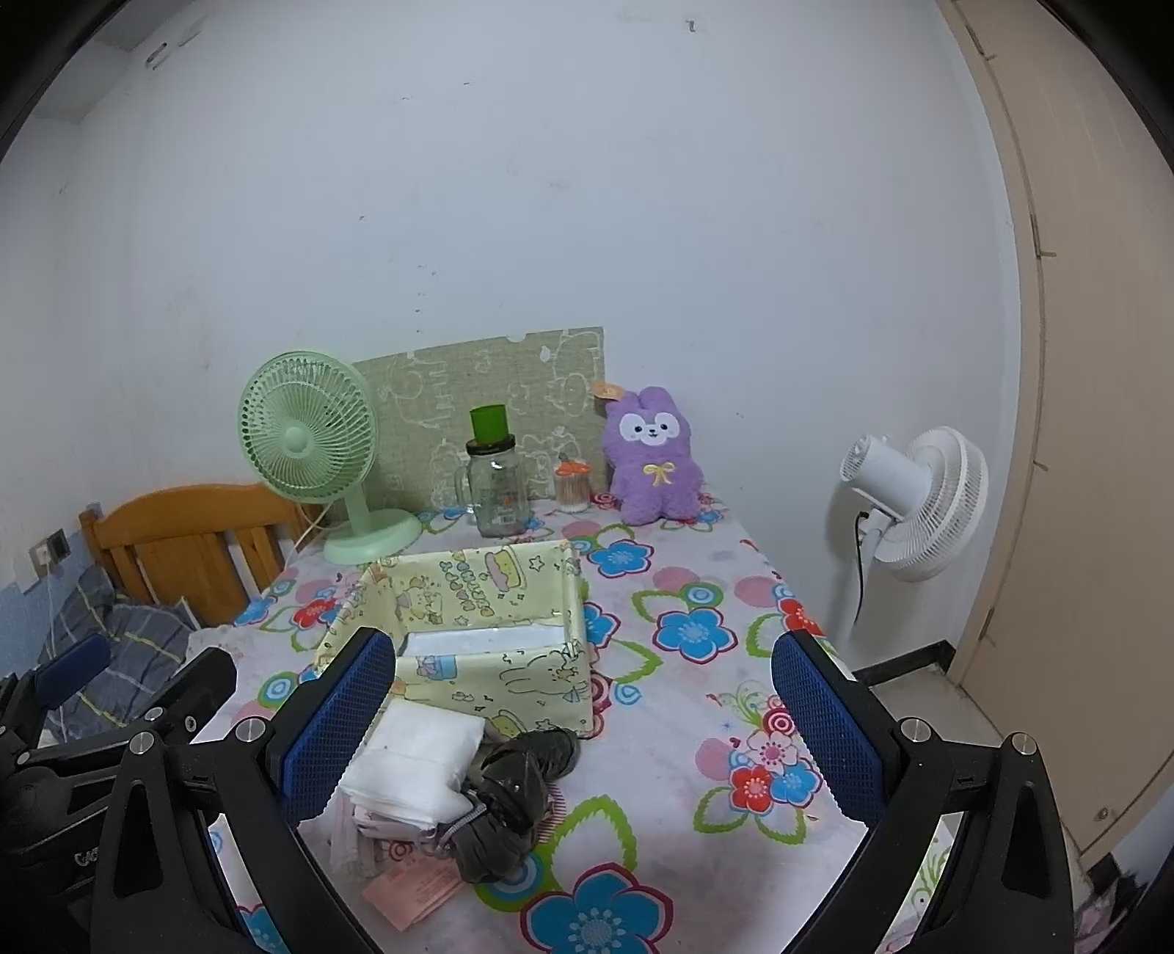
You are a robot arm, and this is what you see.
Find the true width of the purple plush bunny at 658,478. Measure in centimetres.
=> approximately 11.8 cm
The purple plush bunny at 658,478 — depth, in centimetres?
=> approximately 63.2 cm
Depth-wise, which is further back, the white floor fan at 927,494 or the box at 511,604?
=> the white floor fan
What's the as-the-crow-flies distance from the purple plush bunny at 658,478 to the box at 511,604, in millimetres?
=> approximately 303 mm
